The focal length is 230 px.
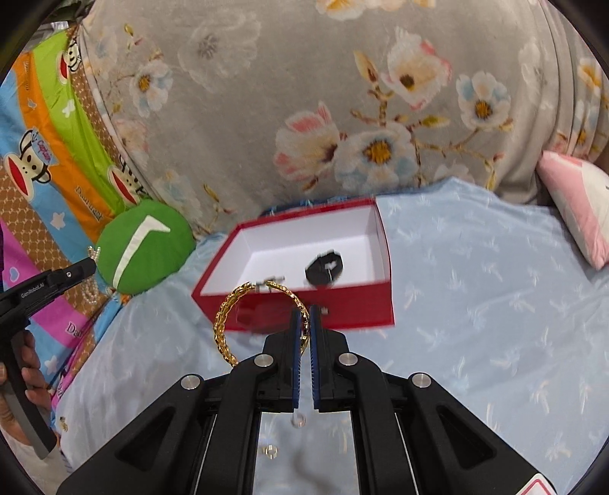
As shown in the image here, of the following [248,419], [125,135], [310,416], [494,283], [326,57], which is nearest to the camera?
[248,419]

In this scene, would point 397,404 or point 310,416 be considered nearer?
point 397,404

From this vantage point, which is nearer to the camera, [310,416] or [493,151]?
[310,416]

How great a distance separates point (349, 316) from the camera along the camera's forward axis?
33.3cm

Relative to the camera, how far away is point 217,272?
1.501 feet

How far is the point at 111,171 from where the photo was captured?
54.7 centimetres

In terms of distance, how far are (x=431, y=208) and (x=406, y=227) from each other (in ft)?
0.291

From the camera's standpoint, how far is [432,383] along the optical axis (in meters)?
0.061

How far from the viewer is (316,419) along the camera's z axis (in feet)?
0.777

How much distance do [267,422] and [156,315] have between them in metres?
0.423

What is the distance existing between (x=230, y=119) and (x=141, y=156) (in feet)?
1.147

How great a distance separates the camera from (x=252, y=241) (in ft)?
1.901

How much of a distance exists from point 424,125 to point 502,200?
0.309m

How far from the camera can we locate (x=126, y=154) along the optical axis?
0.551m

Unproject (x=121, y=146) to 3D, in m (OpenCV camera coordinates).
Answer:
(-0.599, -0.355, 0.524)

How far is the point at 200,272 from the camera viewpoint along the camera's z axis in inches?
23.42

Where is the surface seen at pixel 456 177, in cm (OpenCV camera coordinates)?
(40.7, -21.3, 52.1)
